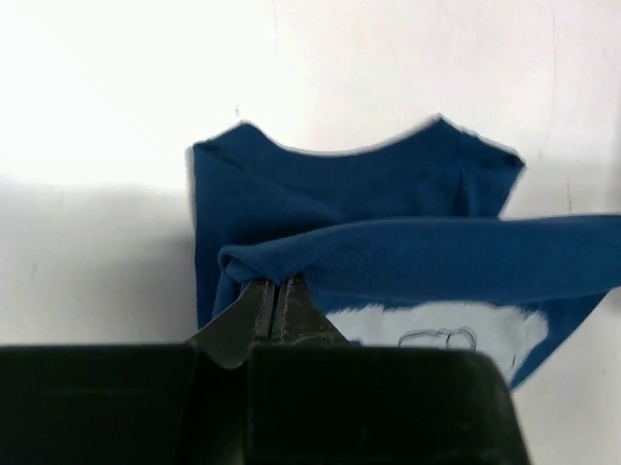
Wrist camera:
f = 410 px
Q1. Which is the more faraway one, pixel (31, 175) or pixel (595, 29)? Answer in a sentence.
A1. Pixel (595, 29) is further away.

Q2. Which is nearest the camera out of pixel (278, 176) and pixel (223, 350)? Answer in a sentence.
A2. That would be pixel (223, 350).

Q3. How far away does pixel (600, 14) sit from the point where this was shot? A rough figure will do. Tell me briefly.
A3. Looks like 352 mm.

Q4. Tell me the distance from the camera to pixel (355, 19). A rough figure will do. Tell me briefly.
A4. Looks like 258 mm.

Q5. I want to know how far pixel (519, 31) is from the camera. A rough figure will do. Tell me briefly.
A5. 316 mm from the camera.

